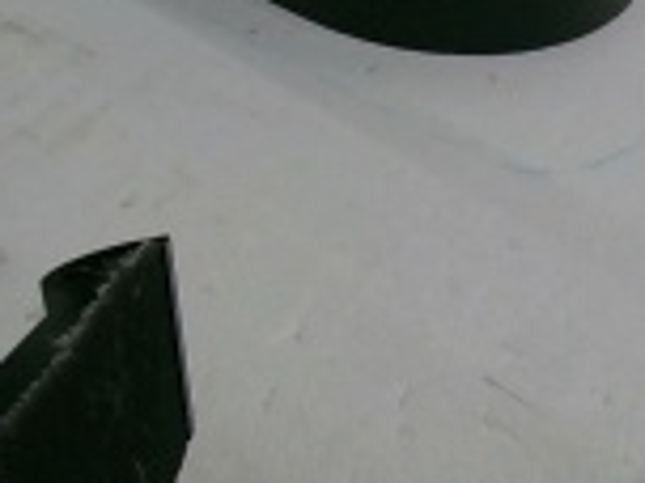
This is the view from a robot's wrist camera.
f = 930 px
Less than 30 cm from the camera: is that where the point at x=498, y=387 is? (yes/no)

Yes

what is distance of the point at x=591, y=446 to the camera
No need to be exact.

About 18 cm.

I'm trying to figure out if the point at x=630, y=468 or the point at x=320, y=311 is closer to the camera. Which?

The closer one is the point at x=630, y=468.

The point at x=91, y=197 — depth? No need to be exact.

Roughly 23 cm from the viewpoint.

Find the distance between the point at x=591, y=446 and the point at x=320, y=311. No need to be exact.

Close to 7 cm.

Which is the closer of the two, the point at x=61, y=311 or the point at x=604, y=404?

The point at x=61, y=311 is in front.

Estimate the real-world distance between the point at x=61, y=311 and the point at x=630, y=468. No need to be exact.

Roughly 13 cm in a straight line.

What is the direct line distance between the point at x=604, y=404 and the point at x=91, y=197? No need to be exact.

About 13 cm, straight-line.

